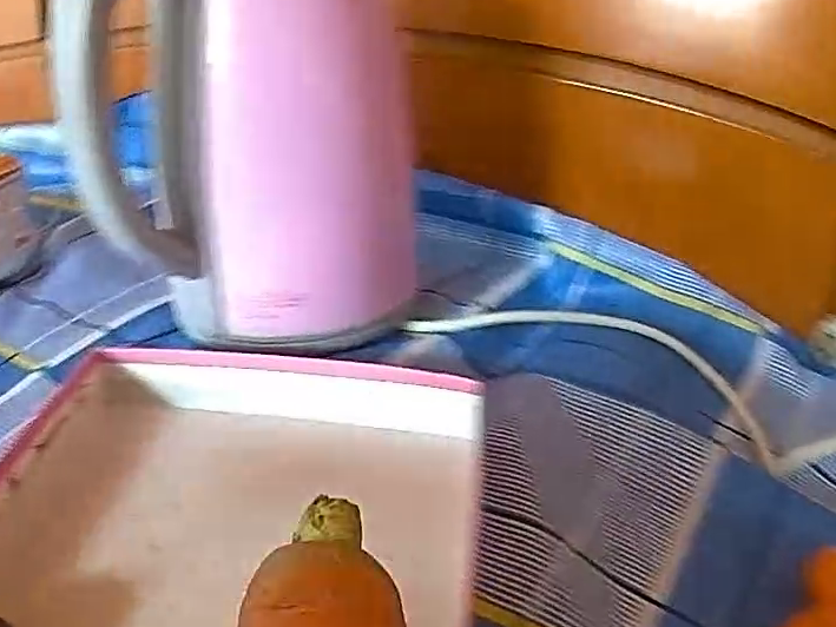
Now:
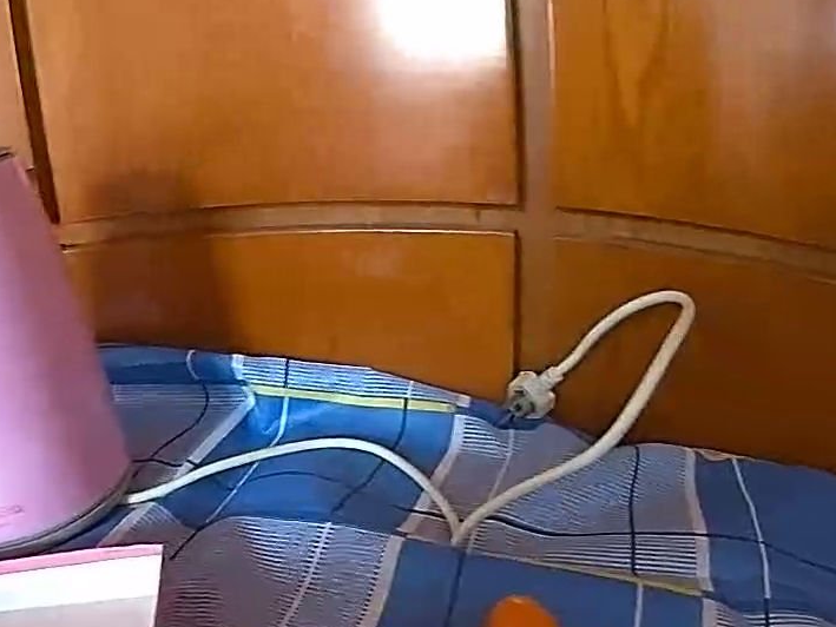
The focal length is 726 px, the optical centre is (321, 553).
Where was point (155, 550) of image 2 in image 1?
[471, 386]
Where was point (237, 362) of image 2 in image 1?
[542, 215]
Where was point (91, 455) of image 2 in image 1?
[388, 263]
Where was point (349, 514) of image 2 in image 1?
[661, 406]
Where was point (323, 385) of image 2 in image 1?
[628, 265]
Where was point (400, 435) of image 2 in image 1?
[699, 339]
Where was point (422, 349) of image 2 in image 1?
[741, 260]
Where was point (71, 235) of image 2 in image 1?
hidden
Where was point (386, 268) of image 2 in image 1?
[725, 164]
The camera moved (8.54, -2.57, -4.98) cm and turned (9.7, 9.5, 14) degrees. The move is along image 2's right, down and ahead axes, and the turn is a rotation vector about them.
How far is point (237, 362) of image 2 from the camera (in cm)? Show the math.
Same point in image 1: (542, 215)
Lens distortion: too large to triangulate
Depth ≈ 52.8 cm
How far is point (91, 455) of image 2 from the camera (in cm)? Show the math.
Same point in image 1: (388, 263)
Lens distortion: too large to triangulate
Depth ≈ 42.9 cm
